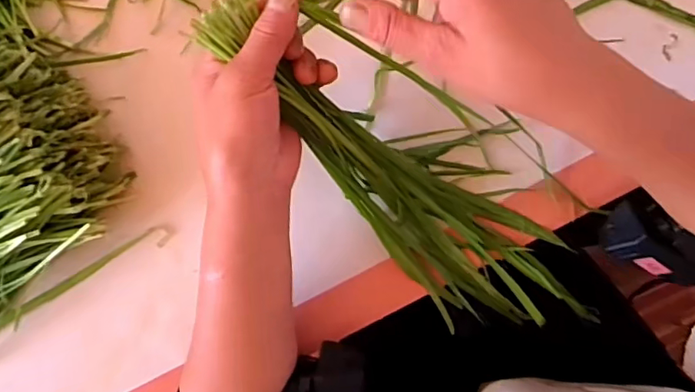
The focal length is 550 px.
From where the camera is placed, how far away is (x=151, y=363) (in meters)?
0.390

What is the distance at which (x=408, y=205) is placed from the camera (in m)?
0.362

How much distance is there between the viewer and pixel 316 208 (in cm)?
38.0

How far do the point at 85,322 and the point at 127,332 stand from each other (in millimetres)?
31

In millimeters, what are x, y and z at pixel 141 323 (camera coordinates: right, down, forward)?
(-146, 90, 390)

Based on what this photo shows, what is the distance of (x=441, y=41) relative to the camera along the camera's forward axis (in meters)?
0.267

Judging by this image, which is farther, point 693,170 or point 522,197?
point 522,197

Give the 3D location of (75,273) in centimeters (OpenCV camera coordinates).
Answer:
(-19.6, 5.5, 39.2)

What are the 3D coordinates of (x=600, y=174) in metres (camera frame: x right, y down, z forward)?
(0.168, -0.014, 0.372)

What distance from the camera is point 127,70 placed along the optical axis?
16.06 inches

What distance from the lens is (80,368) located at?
0.385 m

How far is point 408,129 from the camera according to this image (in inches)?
15.69

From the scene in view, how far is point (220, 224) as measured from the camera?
30.0 centimetres

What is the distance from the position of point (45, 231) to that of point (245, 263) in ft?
0.543

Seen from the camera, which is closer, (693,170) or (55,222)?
(693,170)

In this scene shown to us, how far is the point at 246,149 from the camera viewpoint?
0.293 meters

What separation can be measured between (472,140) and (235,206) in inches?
6.97

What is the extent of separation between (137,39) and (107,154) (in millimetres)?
92

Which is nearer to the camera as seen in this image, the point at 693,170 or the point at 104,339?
the point at 693,170

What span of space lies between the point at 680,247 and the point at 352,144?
208mm

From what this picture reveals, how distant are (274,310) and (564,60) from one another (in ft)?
0.686
